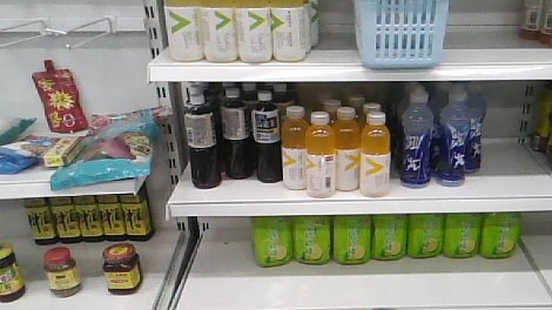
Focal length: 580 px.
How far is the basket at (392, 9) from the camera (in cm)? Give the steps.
True span ≈ 17.7 cm
Edges: (354, 9), (449, 9)
Apparent span = 449 - 354 = 95 px
Distance from the camera = focal length × true span / apparent span = 580 × 17.7 / 95 = 108.1 cm
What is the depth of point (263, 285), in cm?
142.6
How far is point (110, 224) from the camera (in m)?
1.575
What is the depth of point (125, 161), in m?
1.214
